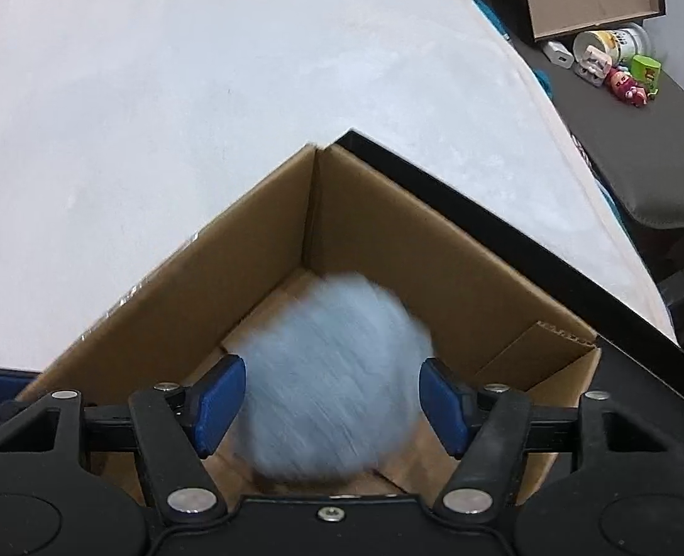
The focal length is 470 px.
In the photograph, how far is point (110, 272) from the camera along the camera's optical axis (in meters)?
0.26

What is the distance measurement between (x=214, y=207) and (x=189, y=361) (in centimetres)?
11.9

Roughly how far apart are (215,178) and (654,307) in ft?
1.10

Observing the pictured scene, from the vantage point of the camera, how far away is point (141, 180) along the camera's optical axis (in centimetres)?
30.2

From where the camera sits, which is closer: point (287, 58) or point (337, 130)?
point (337, 130)

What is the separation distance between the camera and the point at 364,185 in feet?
0.64

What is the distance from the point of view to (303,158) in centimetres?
19.5

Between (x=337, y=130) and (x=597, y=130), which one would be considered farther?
(x=597, y=130)

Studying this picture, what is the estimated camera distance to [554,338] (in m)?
0.18

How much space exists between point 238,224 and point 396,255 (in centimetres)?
7.2

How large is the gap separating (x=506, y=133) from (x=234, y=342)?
296 millimetres

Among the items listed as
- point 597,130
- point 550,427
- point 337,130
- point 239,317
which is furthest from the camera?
point 597,130

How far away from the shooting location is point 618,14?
574 mm

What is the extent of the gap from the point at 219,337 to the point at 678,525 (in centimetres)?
21.7

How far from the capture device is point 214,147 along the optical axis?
0.33m

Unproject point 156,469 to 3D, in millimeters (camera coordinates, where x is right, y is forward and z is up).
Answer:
(-28, 64, -30)

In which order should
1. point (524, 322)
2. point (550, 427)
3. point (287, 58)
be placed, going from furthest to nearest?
point (287, 58) > point (524, 322) > point (550, 427)

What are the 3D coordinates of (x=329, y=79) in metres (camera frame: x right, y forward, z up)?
(-0.011, 0.389, 0.176)

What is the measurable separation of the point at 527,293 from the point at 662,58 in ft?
2.75

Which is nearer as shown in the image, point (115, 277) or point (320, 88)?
point (115, 277)

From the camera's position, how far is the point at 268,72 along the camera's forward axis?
0.39m

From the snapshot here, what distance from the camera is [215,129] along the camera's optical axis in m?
0.34

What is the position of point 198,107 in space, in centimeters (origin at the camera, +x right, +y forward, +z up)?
(-11.6, 34.8, 13.7)
